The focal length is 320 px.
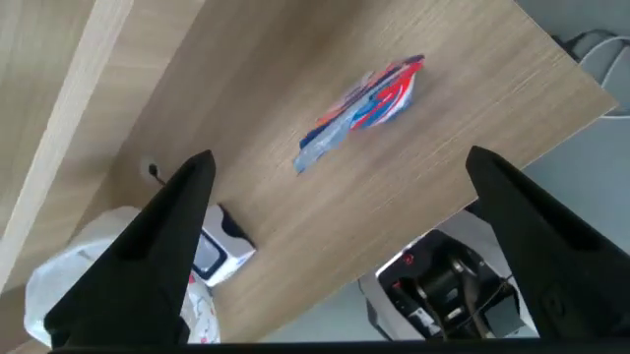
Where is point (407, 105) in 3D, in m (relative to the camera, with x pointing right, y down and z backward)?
(0.118, -0.087, -0.406)

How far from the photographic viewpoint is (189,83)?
0.536m

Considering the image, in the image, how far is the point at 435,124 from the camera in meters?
0.397

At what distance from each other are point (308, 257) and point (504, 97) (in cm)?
34.0

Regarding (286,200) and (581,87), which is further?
(286,200)

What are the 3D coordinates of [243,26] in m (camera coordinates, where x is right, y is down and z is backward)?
(-0.104, -0.221, -0.477)

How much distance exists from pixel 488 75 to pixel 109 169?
70.1cm

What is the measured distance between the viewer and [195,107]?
1.775 feet

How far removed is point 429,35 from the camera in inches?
15.02

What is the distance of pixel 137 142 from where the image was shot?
620 millimetres

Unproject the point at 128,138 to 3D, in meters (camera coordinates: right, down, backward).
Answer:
(-0.361, -0.071, -0.624)

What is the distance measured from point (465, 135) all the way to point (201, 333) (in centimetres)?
54.3

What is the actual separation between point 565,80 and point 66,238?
995mm

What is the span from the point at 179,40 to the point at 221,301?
464mm

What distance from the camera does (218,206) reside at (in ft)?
1.858

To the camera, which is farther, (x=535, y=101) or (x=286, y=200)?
(x=286, y=200)

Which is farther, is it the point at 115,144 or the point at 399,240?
the point at 115,144

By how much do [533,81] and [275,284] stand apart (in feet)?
1.508

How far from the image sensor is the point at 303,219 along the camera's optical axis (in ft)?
1.614

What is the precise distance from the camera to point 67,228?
2.380 feet

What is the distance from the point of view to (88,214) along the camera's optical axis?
723mm
